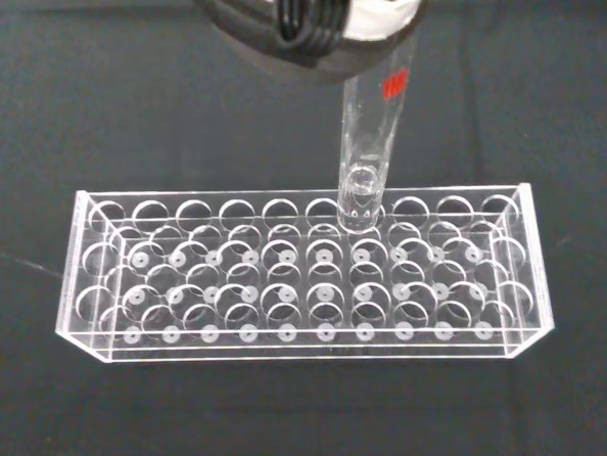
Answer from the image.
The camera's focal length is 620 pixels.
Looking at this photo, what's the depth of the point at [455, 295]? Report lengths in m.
The camera is 0.388 m from the point at [455, 295].
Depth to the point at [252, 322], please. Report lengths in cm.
38.5 cm from the camera.
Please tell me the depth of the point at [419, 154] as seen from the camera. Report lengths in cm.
The depth is 42.9 cm.
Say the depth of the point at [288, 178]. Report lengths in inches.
Estimated at 16.7 in.
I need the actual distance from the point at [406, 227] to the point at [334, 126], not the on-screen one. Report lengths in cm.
Close to 9.1 cm.
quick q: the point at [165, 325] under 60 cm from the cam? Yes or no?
Yes
